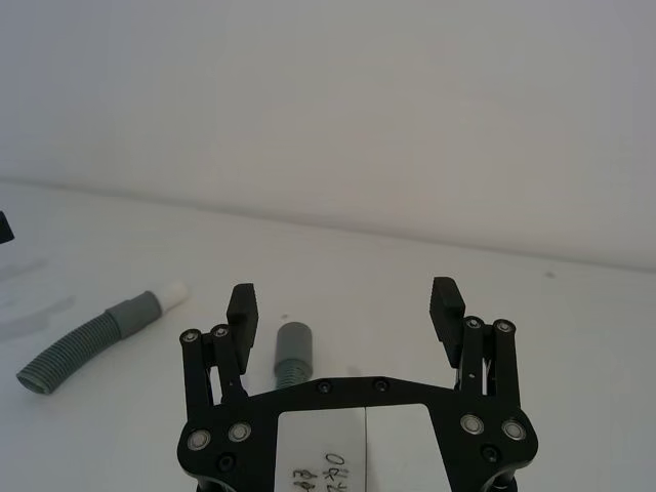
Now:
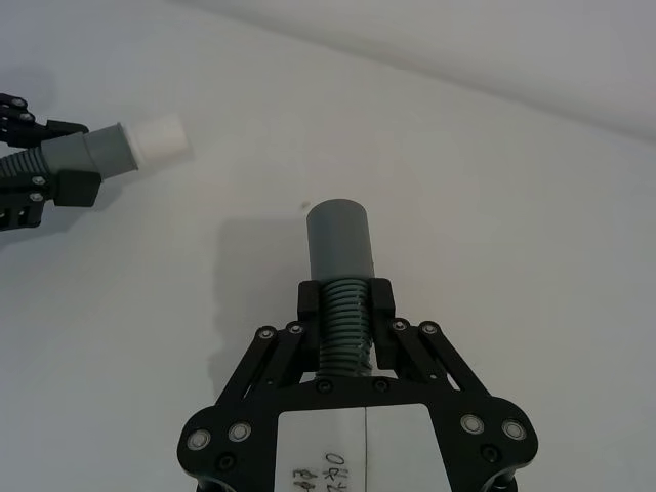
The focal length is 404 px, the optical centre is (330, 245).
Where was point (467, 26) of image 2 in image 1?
[377, 200]
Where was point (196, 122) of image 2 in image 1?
[207, 275]
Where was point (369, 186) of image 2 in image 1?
[326, 300]
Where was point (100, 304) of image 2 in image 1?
[152, 389]
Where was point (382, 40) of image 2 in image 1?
[326, 214]
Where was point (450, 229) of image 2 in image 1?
[382, 320]
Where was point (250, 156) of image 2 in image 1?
hidden
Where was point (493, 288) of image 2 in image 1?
[415, 352]
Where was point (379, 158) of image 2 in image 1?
[331, 284]
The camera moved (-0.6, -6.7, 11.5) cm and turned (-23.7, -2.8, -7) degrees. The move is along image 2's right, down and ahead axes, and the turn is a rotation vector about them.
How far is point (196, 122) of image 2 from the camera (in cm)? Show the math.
Same point in image 1: (207, 275)
Lens distortion: small
With the camera's turn undone = (207, 275) rotated by (23.7, 2.8, 7) degrees = (229, 88)
Shift in y = 88 - 122 = -34 px
Pixels from centre = 88 - 245 = -157 px
Depth = (focal length · move down - pixels from centre · move ahead) / shift = (404 · (-6.7) - (-157) · 11.5) / (-34) = (-2706.8 - (-1805.5)) / (-34) = -901.3 / (-34) = 26.5 cm
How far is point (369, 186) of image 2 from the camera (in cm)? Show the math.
Same point in image 1: (326, 300)
Lens distortion: small
With the camera's turn undone = (326, 300) rotated by (23.7, 2.8, 7) degrees = (350, 130)
Shift in y = 130 - 186 = -56 px
Pixels from centre = 130 - 245 = -115 px
Depth = (focal length · move down - pixels from centre · move ahead) / shift = (404 · (-6.7) - (-115) · 11.5) / (-56) = (-2706.8 - (-1322.5)) / (-56) = -1384.3 / (-56) = 24.7 cm
